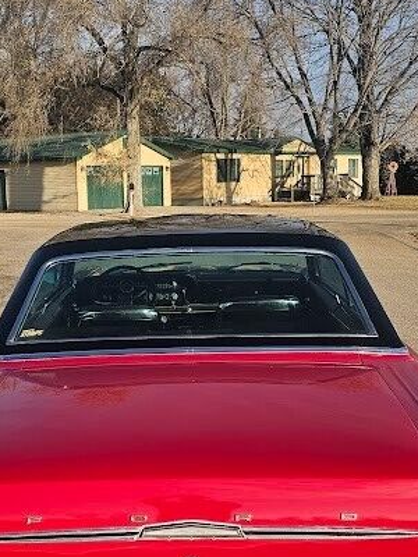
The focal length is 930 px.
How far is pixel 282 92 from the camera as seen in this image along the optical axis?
48.7 meters

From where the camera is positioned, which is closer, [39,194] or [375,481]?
[375,481]

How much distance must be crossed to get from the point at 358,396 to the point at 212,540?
2.70ft

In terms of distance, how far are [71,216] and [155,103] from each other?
6.30 m

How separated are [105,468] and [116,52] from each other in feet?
126

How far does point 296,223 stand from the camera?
4626 millimetres

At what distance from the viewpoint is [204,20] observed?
125ft

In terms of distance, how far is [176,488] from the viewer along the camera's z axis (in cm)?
245

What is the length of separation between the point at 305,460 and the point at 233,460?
198mm

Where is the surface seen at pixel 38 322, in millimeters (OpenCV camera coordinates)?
(-738, 191, 3988)

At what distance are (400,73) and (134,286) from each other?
4308 centimetres

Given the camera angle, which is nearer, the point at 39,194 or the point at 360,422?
the point at 360,422

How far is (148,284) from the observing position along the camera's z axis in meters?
4.46

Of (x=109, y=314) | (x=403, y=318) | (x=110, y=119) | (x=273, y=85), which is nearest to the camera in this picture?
(x=109, y=314)

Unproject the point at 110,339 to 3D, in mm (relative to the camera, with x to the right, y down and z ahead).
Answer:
(-391, 242, 3674)

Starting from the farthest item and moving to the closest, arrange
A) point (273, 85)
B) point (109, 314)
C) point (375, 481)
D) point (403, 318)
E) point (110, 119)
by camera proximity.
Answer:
point (273, 85) > point (110, 119) > point (403, 318) > point (109, 314) > point (375, 481)

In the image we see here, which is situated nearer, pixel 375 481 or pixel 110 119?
pixel 375 481

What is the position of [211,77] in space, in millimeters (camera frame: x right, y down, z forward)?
(55, -9269, 44406)

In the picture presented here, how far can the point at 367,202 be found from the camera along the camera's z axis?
46818mm

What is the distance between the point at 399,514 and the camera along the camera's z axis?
2473 mm

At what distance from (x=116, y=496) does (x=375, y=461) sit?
2.34 feet

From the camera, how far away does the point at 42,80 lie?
37.3 m

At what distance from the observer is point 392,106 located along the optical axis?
45956 mm
